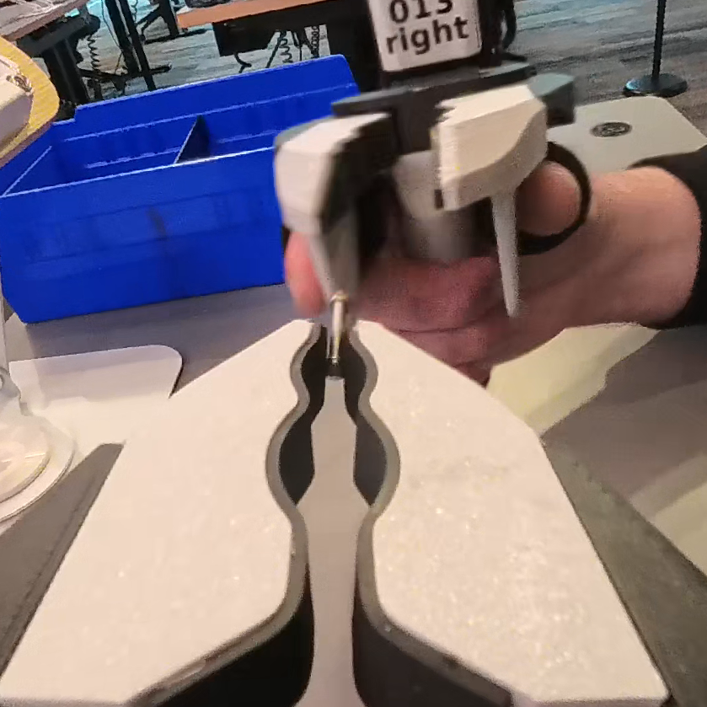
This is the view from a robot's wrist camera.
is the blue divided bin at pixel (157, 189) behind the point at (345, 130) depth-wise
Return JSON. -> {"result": true}
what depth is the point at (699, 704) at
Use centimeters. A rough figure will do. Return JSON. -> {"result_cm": 6}
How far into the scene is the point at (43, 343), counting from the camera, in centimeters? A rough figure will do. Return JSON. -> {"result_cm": 49}
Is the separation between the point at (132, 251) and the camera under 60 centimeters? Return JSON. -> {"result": true}
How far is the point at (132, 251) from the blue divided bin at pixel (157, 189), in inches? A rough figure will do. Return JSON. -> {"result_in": 2}
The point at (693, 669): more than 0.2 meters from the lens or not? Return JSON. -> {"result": false}
